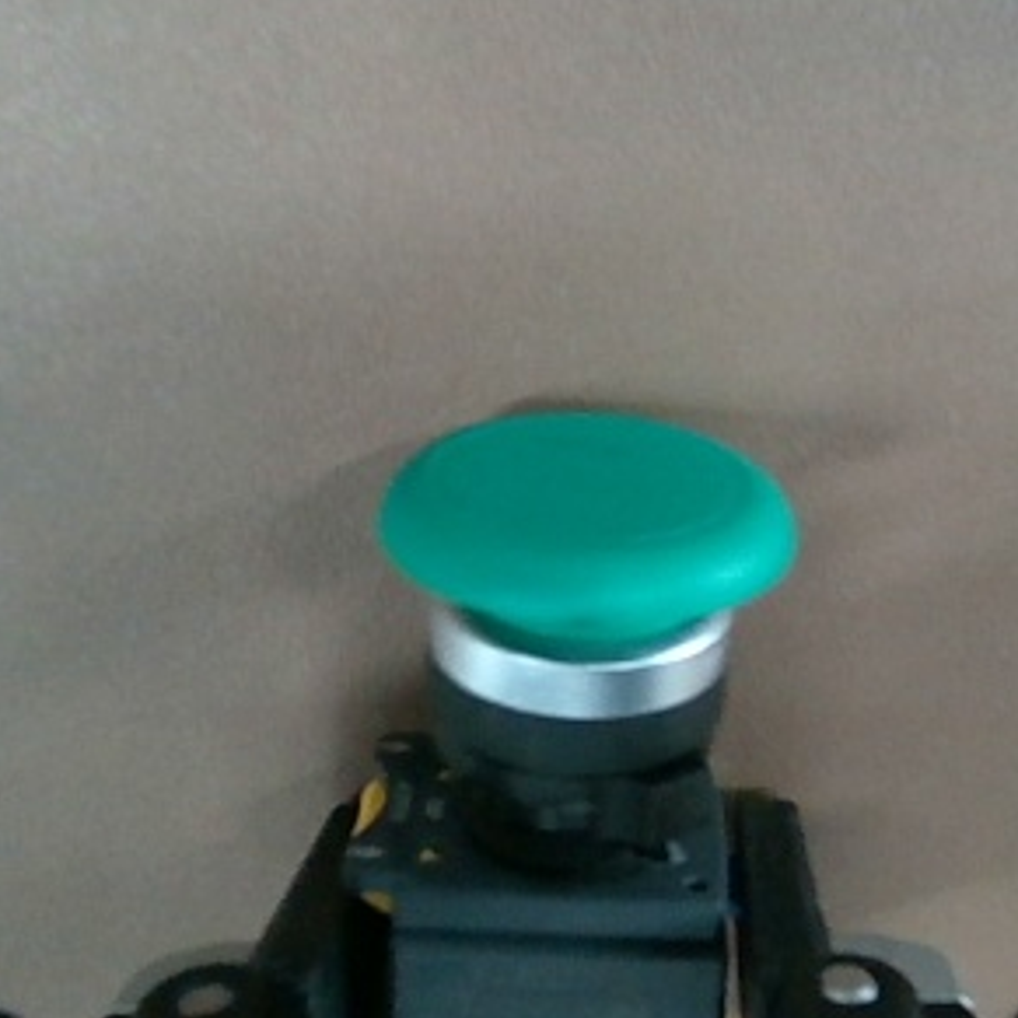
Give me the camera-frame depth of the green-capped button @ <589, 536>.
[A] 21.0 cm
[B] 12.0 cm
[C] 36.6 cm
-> [B]
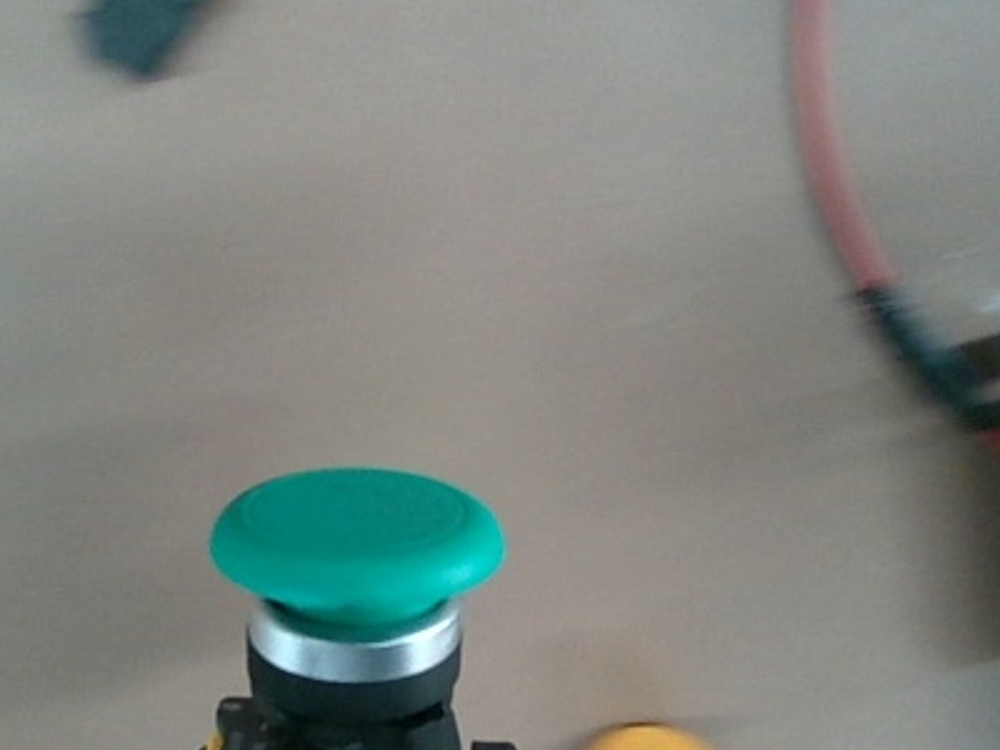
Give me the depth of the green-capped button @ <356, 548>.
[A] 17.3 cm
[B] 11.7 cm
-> [B]
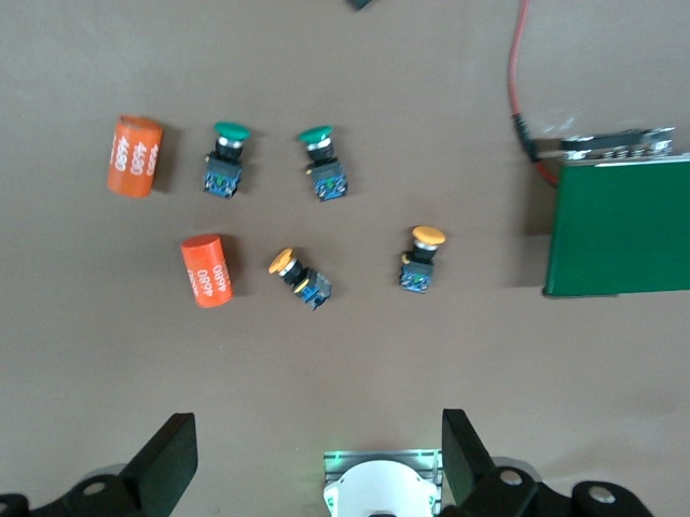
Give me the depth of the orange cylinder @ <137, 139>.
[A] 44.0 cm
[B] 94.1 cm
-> [A]
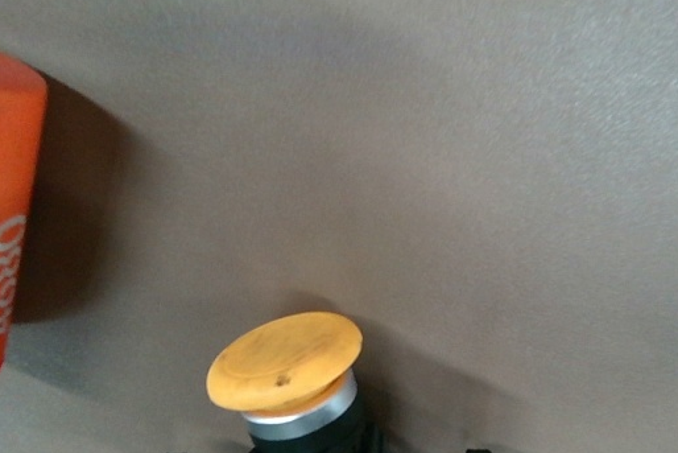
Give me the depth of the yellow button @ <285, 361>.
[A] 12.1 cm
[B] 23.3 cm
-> [A]
